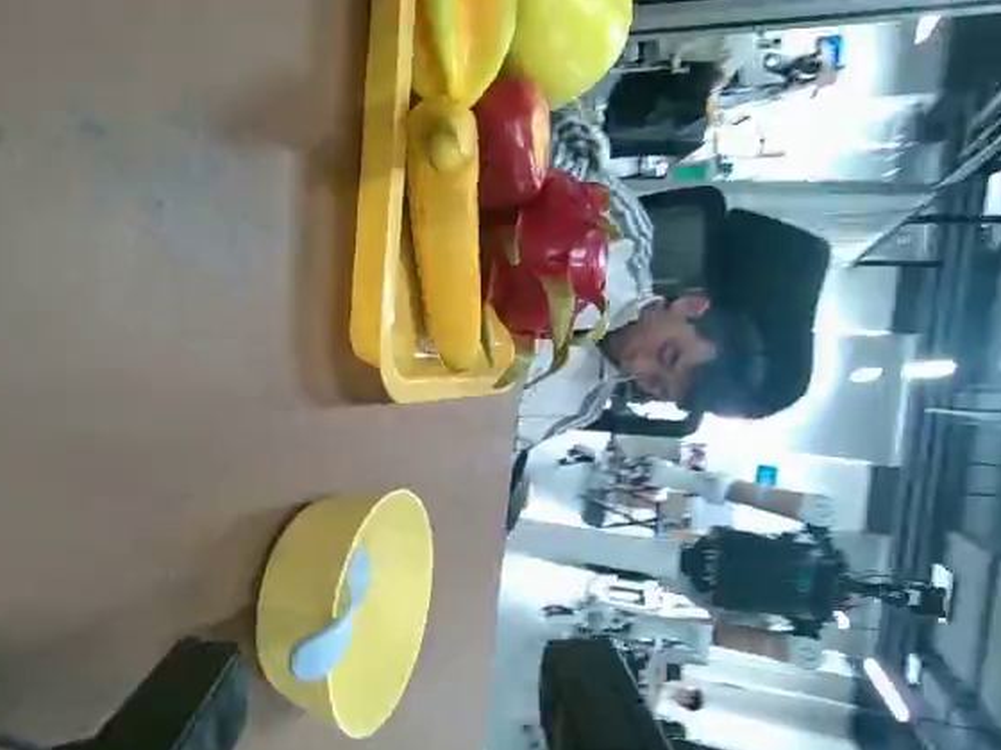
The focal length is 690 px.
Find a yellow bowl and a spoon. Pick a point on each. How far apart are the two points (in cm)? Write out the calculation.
Yellow bowl: at (356, 697), depth ≈ 34.2 cm
Spoon: at (317, 652), depth ≈ 26.2 cm
Offset across the image ≈ 4.8 cm
Depth offset = 34.2 − 26.2 = 8.0 cm
Straight-line distance = √(offset across the image² + depth offset²) = √(4.8² + 8.0²) = 9.3 cm
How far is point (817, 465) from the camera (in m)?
5.82
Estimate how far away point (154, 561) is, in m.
0.25
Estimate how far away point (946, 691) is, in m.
5.31
